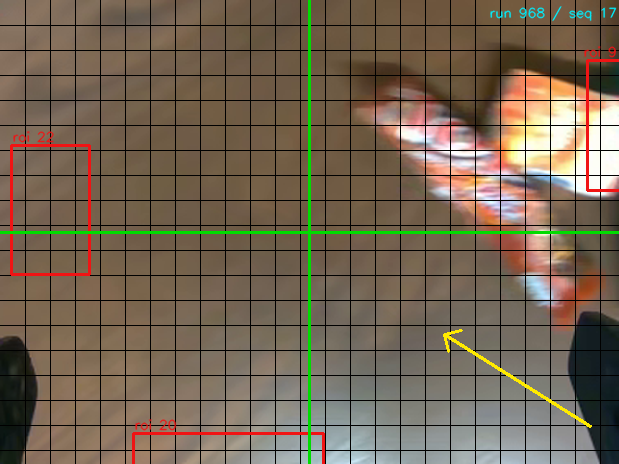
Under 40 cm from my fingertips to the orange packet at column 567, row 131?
yep
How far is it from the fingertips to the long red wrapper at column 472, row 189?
23.8 cm
